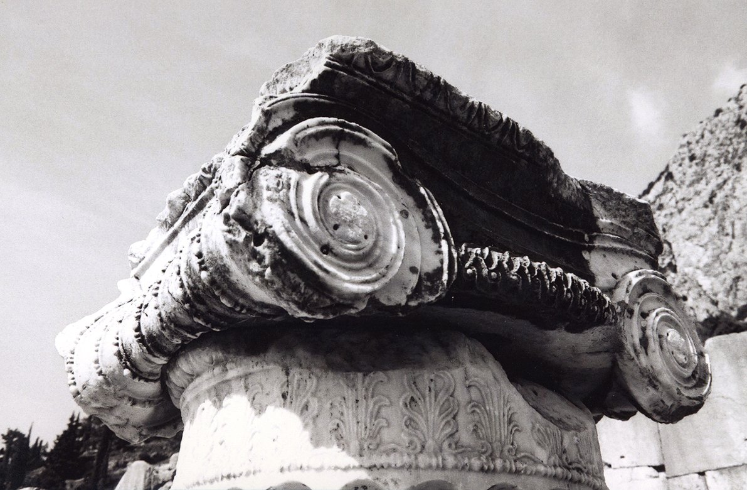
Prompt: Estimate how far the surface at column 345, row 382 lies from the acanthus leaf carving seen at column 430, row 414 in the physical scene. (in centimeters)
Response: 13.5

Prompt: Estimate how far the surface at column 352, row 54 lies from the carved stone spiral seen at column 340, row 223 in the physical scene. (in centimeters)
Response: 27.7

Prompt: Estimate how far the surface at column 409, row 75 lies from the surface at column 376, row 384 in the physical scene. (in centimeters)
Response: 47.4

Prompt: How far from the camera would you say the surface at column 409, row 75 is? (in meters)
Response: 1.444

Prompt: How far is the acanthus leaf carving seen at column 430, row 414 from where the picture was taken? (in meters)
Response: 1.396

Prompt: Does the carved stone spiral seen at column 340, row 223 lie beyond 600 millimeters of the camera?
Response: Yes

